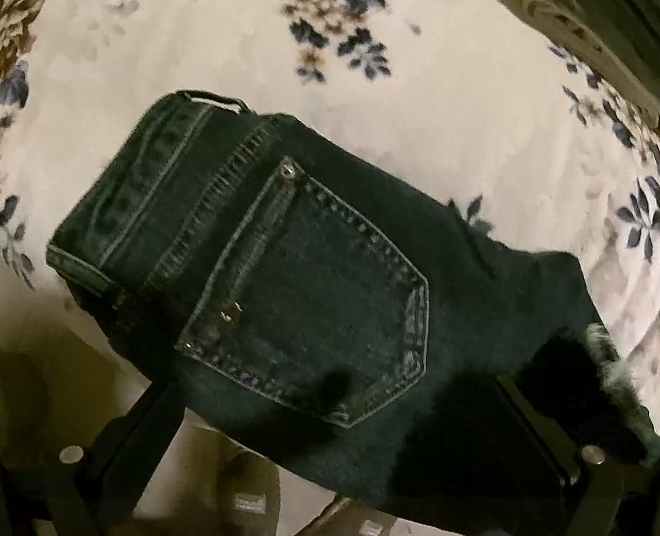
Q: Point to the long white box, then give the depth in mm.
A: There isn't a long white box in this view.
